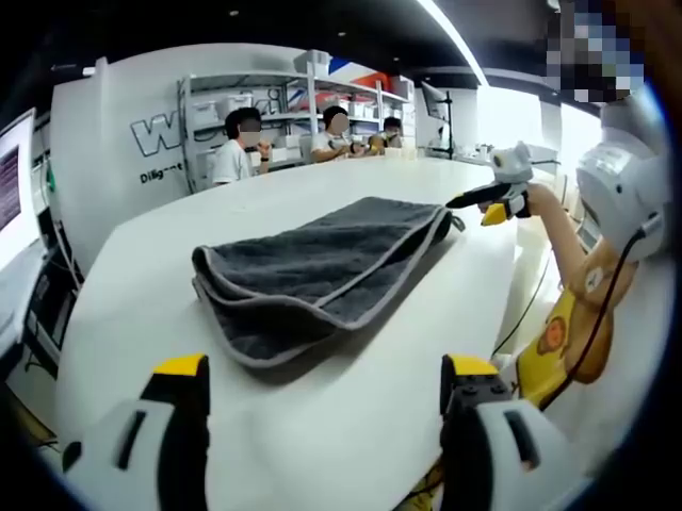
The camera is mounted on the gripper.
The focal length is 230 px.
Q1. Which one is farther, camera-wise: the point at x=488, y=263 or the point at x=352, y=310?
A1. the point at x=488, y=263

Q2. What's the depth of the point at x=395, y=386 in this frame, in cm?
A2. 14.0 centimeters

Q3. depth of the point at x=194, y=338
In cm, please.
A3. 18.4 centimeters

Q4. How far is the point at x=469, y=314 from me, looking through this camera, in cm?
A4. 19.4 centimeters

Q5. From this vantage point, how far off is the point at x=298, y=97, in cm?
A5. 274.4 centimeters

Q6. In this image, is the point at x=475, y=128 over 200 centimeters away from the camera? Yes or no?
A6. yes

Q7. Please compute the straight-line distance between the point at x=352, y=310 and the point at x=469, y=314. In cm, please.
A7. 12.6 centimeters

